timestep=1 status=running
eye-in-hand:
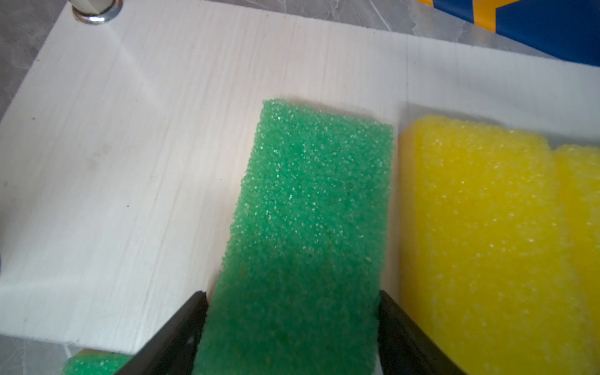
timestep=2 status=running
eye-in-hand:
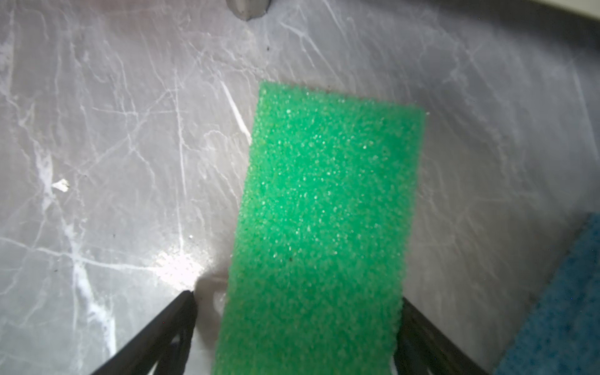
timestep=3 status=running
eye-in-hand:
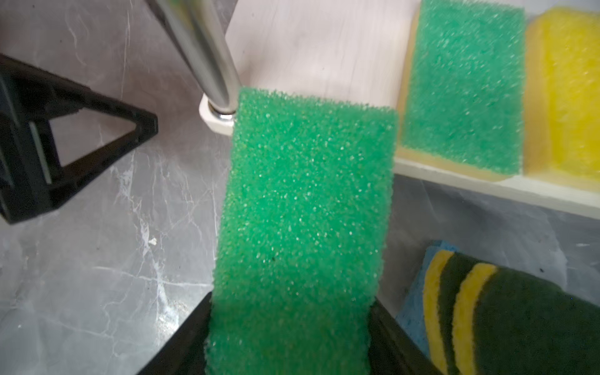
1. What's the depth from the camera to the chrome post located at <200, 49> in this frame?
Around 4.1 in.
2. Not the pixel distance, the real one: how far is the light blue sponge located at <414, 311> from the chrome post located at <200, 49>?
Approximately 8.5 in.
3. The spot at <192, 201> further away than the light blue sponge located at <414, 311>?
Yes.
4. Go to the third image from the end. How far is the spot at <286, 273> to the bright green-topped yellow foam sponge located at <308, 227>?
Estimated: 0.8 in.
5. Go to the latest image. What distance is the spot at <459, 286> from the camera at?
Somewhere near 5.3 in.
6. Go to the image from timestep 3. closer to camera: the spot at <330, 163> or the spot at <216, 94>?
I'd say the spot at <330, 163>.
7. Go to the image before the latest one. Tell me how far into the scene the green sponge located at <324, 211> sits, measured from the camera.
Close to 3.1 in.
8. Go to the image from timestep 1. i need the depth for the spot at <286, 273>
The camera is 3.4 in from the spot at <286, 273>.
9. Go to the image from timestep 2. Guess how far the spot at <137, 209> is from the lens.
Roughly 4.0 in.
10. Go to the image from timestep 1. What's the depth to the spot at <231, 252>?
Approximately 3.5 in.
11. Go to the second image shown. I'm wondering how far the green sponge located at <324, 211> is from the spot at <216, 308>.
roughly 2.7 in
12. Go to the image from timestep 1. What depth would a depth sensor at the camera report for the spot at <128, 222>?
Depth: 4.2 in.
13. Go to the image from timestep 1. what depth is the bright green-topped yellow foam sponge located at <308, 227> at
I'd estimate 3.7 in.
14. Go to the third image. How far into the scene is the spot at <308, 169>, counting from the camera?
It's roughly 3.4 in from the lens.
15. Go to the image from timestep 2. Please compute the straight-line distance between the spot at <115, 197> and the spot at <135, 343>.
2.6 in
